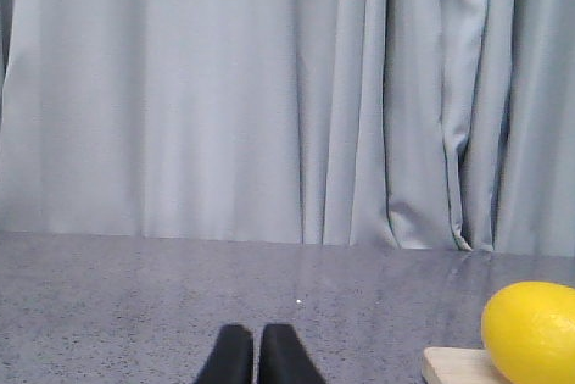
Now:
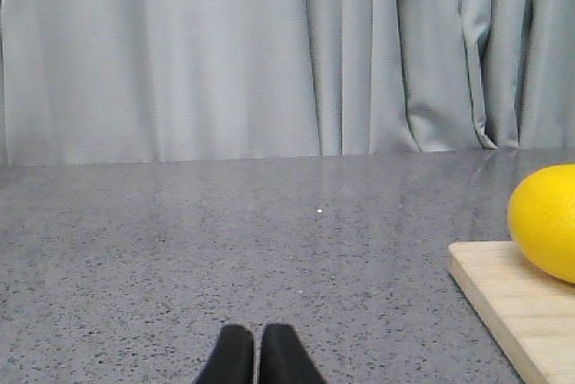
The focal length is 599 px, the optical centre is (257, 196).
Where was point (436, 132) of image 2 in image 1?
[415, 229]
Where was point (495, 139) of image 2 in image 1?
[470, 241]
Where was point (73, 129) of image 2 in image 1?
[61, 199]
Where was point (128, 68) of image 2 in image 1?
[122, 145]
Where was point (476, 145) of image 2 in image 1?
[453, 246]
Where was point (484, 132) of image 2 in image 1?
[460, 234]
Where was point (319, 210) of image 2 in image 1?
[298, 300]
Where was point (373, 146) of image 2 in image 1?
[353, 239]
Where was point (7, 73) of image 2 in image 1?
[3, 140]
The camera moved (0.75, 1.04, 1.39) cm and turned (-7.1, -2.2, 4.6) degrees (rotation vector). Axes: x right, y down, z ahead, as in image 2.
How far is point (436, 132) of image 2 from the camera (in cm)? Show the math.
Match in image 1: (415, 229)
Lens distortion: small
With the camera's turn undone = (415, 229) rotated by (7.1, 2.2, -4.6) degrees = (439, 141)
Shift in y = 141 - 132 = 9 px, too small to triangulate
Depth by eye ≈ 71.3 cm
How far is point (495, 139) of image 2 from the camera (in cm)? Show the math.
Match in image 1: (470, 241)
Lens distortion: small
With the camera's turn undone = (470, 241) rotated by (7.1, 2.2, -4.6) degrees = (496, 148)
Shift in y = 148 - 139 = 9 px, too small to triangulate
Depth by eye ≈ 70.8 cm
